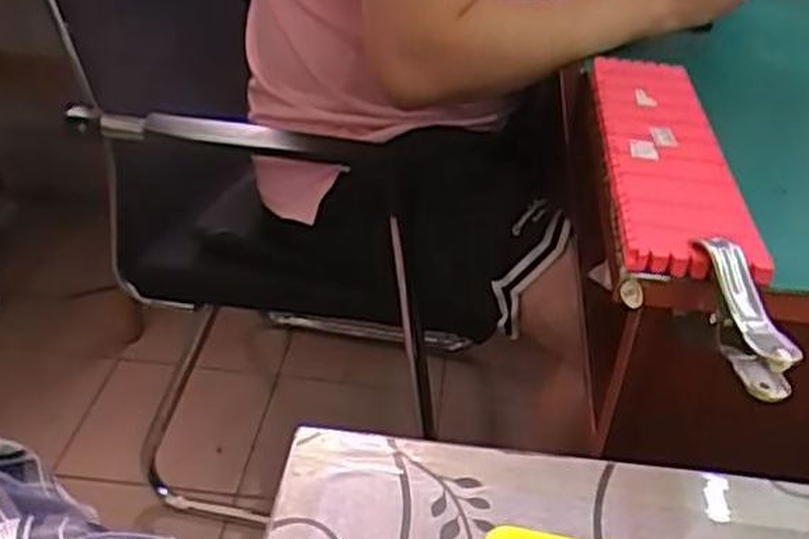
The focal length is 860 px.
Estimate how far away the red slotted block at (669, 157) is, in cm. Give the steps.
Endpoints: (658, 62), (697, 279)
True size ≈ 15.8 cm
Apparent size = sqrt((697 - 658)^2 + (279 - 62)^2) = 220 px
Depth = focal length * true size / apparent size = 860 * 15.8 / 220 = 61.8 cm
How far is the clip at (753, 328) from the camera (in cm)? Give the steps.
Endpoints: (695, 240), (788, 398)
True size ≈ 9.8 cm
Apparent size = sqrt((788 - 695)^2 + (398 - 240)^2) = 183 px
Depth = focal length * true size / apparent size = 860 * 9.8 / 183 = 46.1 cm
